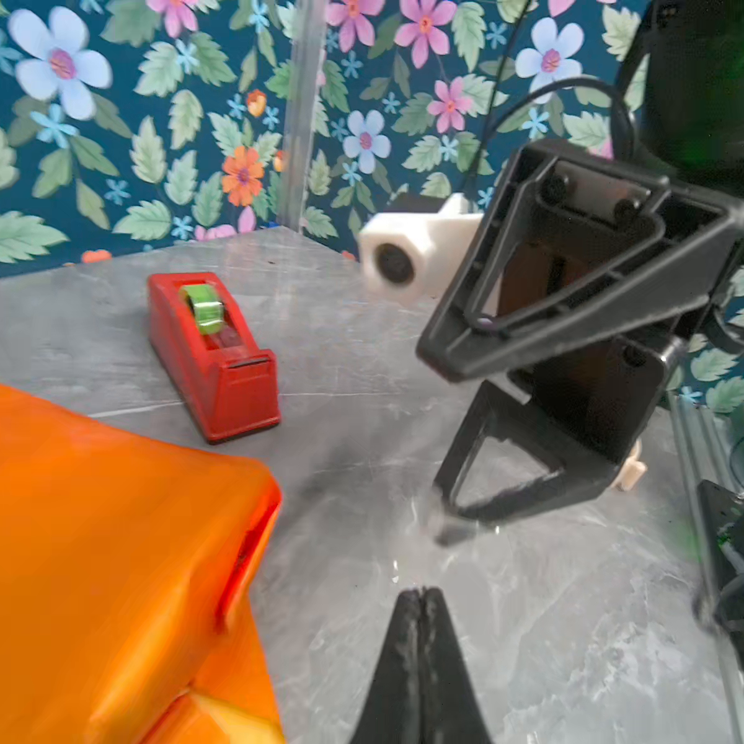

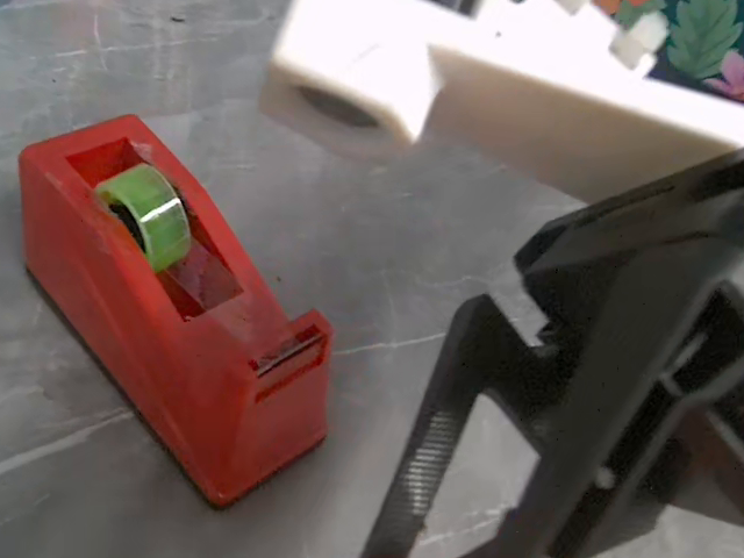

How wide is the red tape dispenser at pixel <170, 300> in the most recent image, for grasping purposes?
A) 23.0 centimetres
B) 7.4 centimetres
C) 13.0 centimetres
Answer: B) 7.4 centimetres
